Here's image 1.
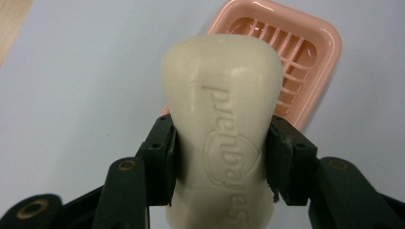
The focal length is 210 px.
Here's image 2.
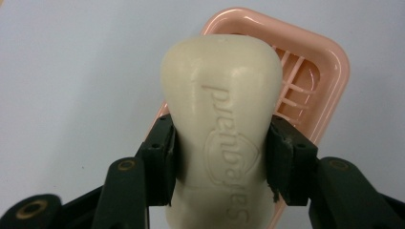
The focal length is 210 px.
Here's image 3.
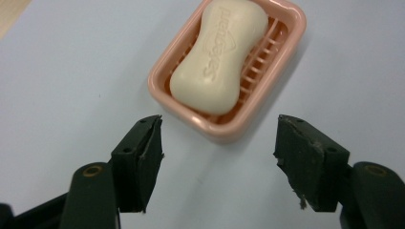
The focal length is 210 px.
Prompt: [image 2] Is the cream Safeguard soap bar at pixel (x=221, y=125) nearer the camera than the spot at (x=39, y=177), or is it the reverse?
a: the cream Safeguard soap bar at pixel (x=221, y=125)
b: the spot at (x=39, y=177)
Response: a

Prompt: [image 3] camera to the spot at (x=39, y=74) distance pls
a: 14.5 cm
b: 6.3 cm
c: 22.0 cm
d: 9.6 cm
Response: c

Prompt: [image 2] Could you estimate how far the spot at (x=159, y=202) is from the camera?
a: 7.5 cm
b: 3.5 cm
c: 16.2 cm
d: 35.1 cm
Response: a

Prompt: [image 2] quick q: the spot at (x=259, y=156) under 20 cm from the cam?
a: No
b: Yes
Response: b

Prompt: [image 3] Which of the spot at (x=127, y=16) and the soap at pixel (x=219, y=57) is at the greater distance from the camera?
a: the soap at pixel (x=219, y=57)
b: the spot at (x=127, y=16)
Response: b

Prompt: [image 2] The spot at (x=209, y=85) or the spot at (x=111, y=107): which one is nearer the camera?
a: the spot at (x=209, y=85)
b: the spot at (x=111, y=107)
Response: a

